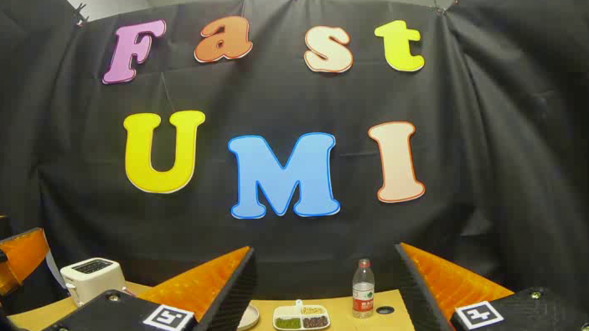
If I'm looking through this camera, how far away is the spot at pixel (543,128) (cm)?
52.0 cm
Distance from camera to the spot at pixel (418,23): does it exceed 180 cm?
no
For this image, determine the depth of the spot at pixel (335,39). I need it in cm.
91.9 cm
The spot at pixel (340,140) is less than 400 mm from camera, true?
no
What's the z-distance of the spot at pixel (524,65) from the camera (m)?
0.555 m
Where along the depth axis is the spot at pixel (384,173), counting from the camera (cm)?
85.1 cm
